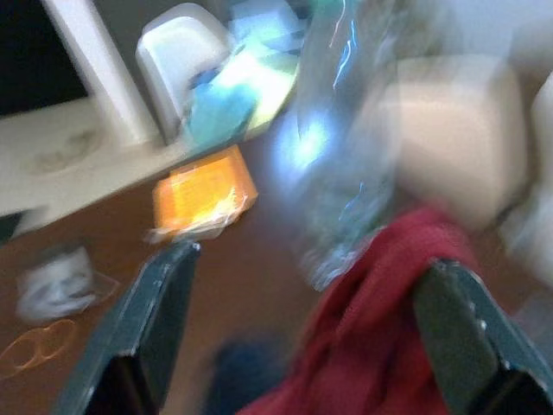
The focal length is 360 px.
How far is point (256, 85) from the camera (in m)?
1.087
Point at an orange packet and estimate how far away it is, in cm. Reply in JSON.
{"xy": [202, 185], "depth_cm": 56.1}
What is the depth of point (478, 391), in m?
0.072
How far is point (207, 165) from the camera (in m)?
0.600
